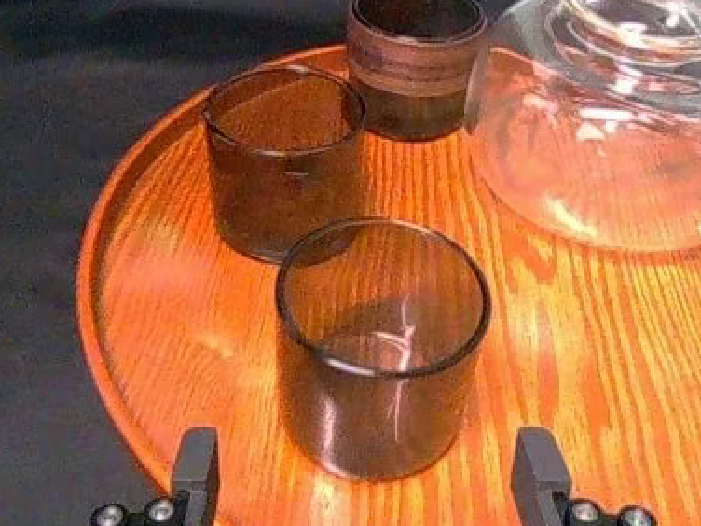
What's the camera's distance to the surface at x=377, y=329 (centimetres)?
28.2 centimetres
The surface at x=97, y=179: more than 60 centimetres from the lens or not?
no
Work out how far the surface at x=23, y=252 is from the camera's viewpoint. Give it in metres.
0.316 metres
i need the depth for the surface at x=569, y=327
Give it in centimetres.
29.3 centimetres
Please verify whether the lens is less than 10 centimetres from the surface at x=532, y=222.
no
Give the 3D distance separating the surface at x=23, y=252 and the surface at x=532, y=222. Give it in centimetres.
22.7 centimetres
